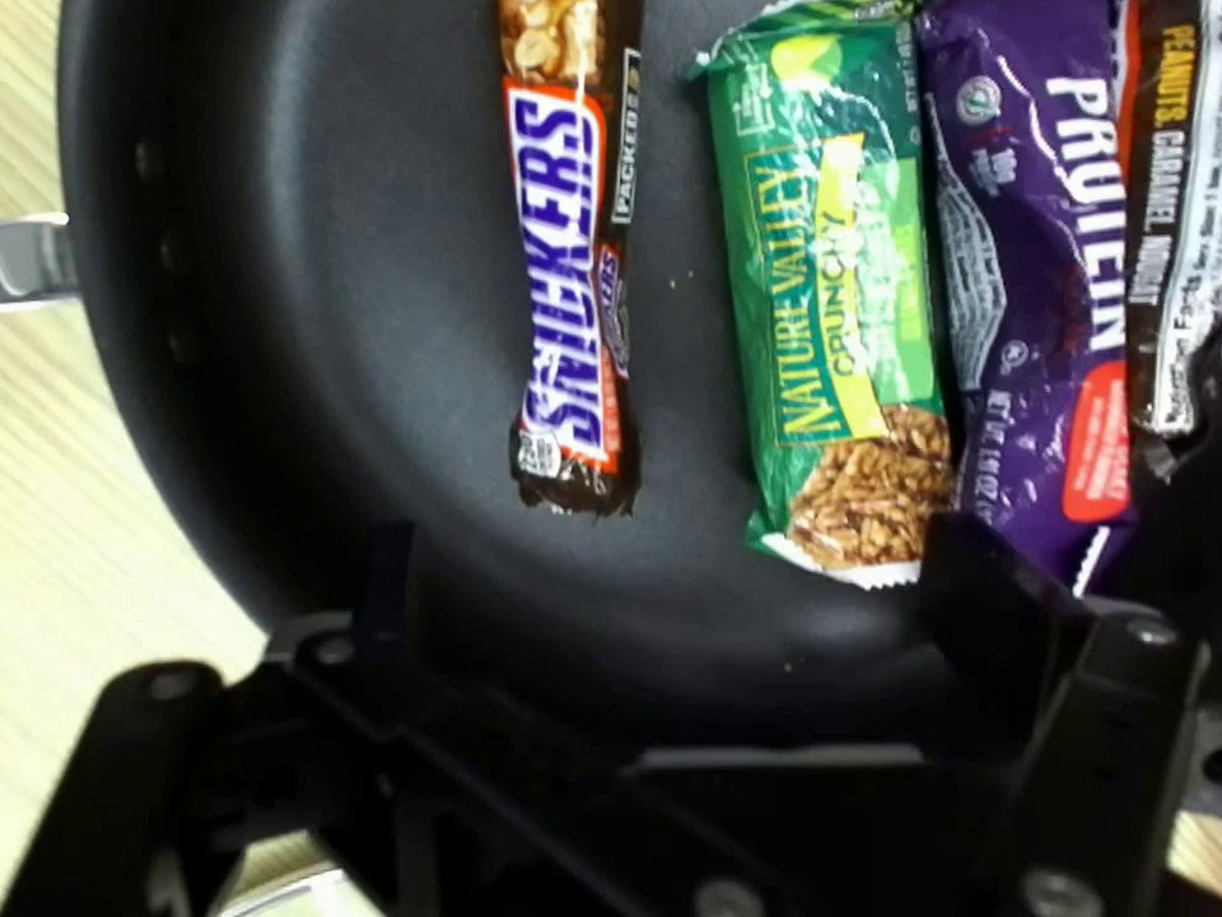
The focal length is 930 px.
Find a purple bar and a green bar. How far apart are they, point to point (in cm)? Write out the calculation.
Purple bar: pixel (1038, 254), depth: about 19.3 cm
Green bar: pixel (826, 293), depth: about 20.4 cm
Offset in the image plane: about 4.1 cm
Depth offset = 20.4 - 19.3 = 1.1 cm
Total distance = sqrt(offset in the image plane^2 + depth offset^2) = sqrt(4.1^2 + 1.1^2) = 4.2 cm
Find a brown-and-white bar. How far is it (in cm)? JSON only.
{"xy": [1214, 229], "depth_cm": 19.0}
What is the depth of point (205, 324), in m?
0.211
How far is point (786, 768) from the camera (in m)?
0.092
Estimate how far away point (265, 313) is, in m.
0.229
